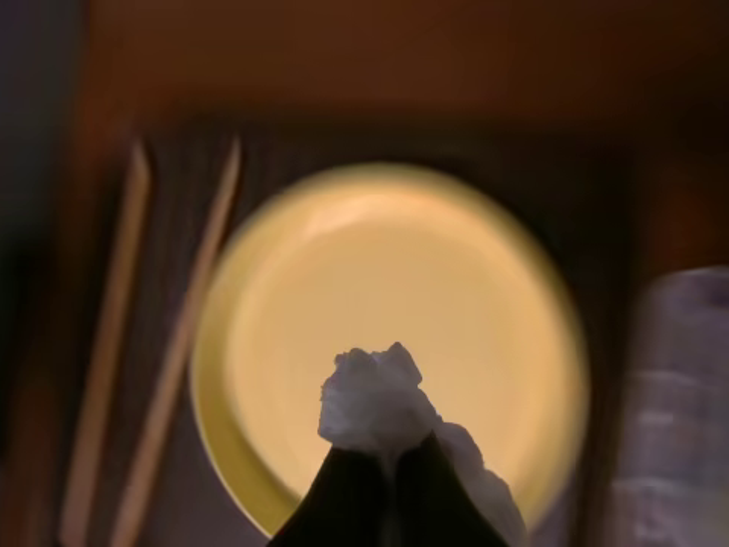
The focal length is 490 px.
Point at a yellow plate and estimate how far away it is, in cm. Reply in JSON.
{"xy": [378, 259], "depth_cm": 25.2}
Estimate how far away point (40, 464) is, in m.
0.320
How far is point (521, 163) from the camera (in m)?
0.234
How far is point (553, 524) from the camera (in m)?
0.220
